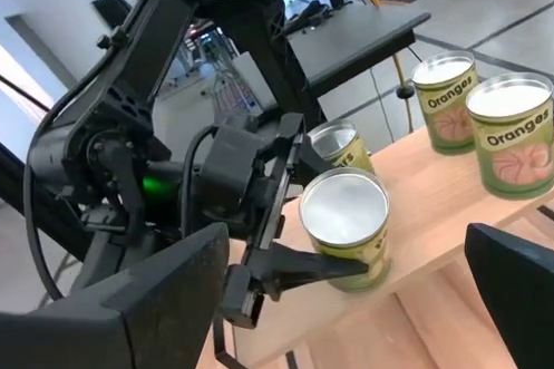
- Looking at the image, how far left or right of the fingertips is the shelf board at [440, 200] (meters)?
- I'd say 0.119 m to the right.
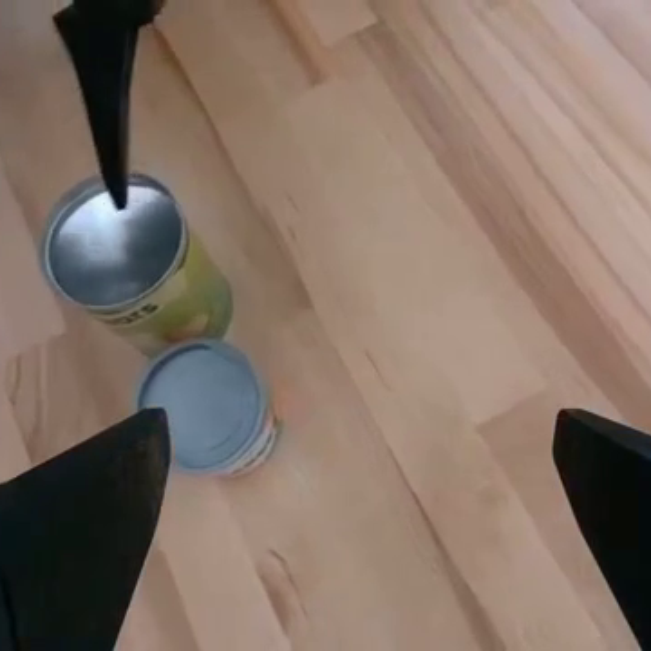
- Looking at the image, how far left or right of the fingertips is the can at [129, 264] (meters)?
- I'd say 0.093 m to the left.
